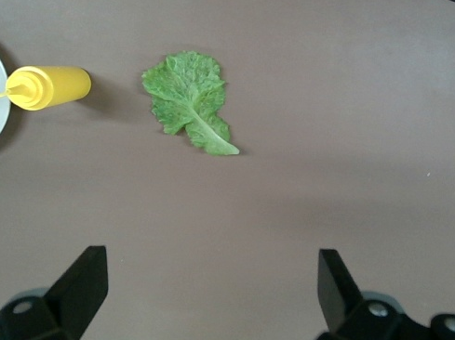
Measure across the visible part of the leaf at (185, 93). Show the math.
Physical size ≈ 13.6 cm
Edge pixels: (177, 54), (196, 145)
Size in pixels = √((196 - 177)² + (145 - 54)²) = 93 px
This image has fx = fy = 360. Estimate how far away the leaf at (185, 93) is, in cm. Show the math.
Depth = focal length · physical size / size in pixels = 360 · 13.6 / 93 = 52.6 cm
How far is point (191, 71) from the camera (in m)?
0.518
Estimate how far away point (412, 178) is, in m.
0.583
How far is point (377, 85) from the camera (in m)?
0.555
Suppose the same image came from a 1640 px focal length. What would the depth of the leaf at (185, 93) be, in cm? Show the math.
Depth = focal length · physical size / size in pixels = 1640 · 13.6 / 93 = 239.8 cm
